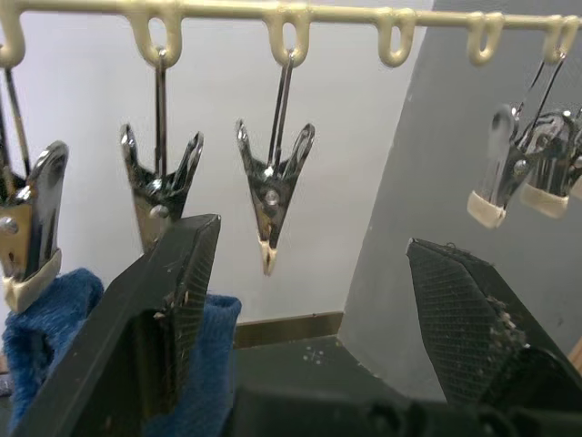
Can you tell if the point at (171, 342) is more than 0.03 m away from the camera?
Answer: Yes.
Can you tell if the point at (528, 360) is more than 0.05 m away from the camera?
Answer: Yes.
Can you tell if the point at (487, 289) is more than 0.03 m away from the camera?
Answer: Yes.
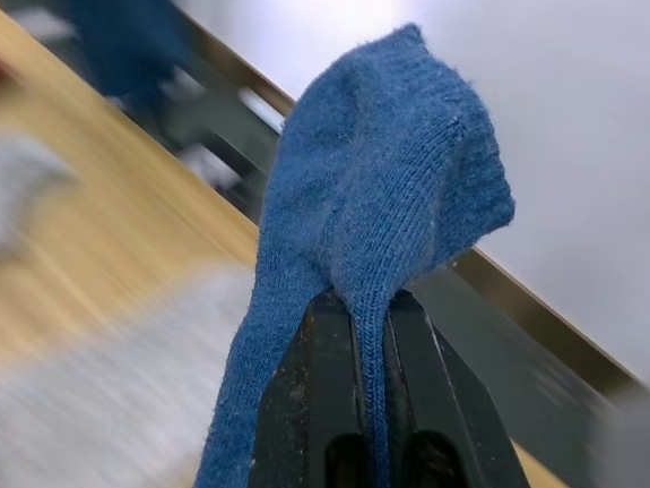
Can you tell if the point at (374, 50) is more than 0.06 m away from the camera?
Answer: Yes.
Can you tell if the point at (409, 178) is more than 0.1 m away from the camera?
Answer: No.
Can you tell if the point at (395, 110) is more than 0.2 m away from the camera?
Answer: No.
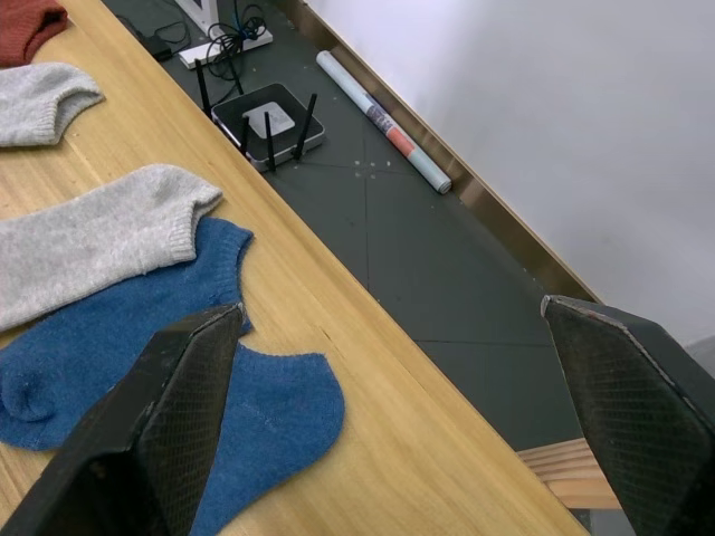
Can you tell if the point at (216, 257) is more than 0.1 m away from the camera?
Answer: Yes.
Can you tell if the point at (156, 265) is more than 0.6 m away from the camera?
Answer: No.
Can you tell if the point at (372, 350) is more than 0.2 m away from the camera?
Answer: Yes.
